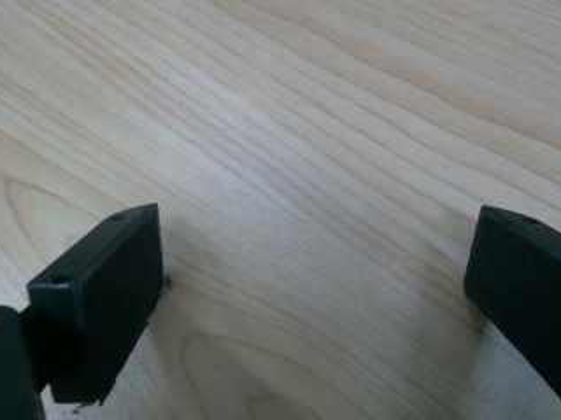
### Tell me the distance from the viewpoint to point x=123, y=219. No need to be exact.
3 inches

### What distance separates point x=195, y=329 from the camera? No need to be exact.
4 inches

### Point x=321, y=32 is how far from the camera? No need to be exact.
6 inches

